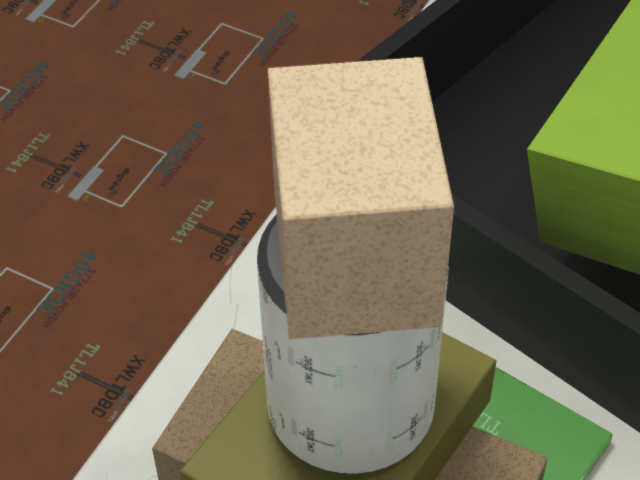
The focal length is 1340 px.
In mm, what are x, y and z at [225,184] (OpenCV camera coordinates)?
(-127, -75, 1796)

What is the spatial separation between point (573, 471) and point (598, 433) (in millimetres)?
28

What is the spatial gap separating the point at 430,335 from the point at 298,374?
0.177ft

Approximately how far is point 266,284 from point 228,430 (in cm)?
10.9

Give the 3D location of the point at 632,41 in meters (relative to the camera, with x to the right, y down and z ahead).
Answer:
(0.170, -0.108, 0.727)

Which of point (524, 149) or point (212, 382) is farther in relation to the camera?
point (524, 149)

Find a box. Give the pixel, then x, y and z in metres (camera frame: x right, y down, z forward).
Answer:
[359,197], at (0.013, -0.014, 0.438)

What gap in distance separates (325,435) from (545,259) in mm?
197

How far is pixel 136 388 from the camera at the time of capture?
1.587 meters

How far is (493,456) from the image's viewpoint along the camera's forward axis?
0.620m

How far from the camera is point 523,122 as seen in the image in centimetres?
85.7

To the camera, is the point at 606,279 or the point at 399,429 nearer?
the point at 399,429

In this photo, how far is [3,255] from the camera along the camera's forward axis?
172.0cm

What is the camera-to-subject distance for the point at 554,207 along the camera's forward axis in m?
0.715

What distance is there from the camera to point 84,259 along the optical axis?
1715mm

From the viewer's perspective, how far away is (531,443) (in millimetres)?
696

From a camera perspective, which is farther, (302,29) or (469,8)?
(302,29)

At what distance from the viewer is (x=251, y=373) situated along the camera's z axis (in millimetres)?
651
